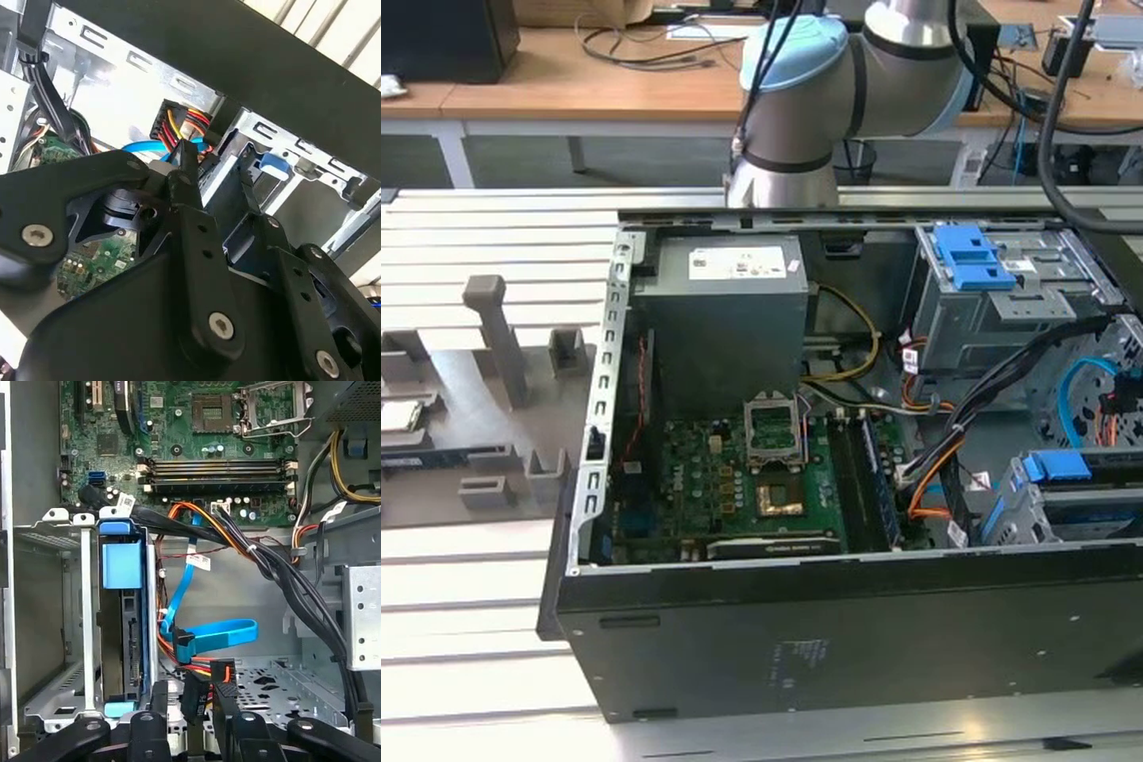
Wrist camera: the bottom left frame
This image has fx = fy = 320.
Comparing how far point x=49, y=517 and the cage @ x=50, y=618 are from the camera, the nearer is point x=49, y=517.
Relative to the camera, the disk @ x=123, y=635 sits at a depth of 19 cm.
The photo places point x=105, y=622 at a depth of 18 cm.
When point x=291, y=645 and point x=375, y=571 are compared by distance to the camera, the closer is point x=375, y=571.
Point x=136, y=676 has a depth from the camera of 19 cm.
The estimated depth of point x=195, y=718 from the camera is 17 cm.
